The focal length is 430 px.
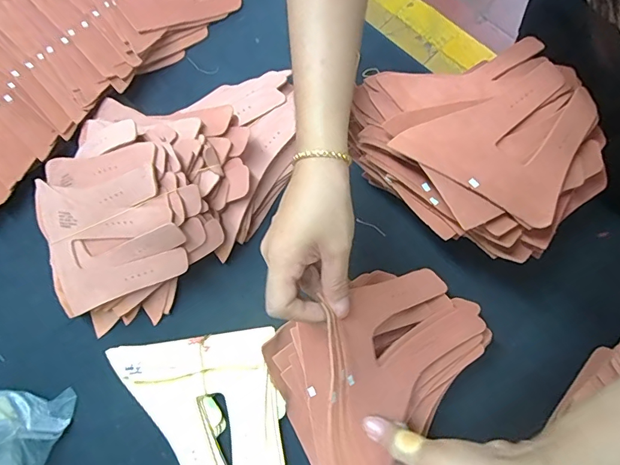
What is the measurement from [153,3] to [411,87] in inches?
14.53

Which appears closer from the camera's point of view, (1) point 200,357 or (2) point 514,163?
(2) point 514,163

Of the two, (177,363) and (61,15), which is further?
(61,15)

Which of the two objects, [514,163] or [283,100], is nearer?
[514,163]

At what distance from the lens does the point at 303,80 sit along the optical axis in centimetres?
32.5

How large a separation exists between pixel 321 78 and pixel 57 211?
0.294 metres

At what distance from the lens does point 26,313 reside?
488 millimetres

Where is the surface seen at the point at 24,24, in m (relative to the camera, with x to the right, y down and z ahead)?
(-0.336, -0.245, 0.523)

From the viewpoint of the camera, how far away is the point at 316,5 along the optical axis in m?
0.316

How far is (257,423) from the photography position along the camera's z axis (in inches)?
17.03

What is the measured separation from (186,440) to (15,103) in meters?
0.420

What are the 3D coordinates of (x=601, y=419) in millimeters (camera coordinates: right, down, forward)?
(189, 121, 272)

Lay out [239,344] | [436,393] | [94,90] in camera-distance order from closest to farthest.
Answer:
[436,393] < [239,344] < [94,90]

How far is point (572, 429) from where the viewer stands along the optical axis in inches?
10.99

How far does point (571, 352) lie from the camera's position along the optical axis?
1.444 feet

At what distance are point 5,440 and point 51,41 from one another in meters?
0.432

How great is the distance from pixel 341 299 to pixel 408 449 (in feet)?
0.377

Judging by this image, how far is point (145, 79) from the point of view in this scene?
0.547 meters

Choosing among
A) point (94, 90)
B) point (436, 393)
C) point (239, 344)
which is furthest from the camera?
point (94, 90)

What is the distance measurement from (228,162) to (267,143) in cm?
5.9

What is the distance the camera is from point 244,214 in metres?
0.463

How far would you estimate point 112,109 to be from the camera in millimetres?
506

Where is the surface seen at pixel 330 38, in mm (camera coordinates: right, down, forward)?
(16, -142, 316)
